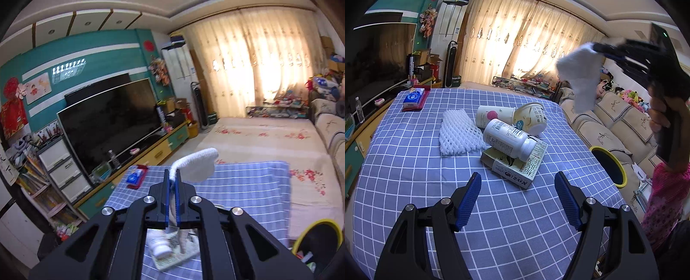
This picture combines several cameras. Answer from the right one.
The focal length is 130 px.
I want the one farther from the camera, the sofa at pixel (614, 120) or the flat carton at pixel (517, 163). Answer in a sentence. Of the sofa at pixel (614, 120) and the flat carton at pixel (517, 163), the one with the larger depth is the sofa.
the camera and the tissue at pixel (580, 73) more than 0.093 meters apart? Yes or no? yes
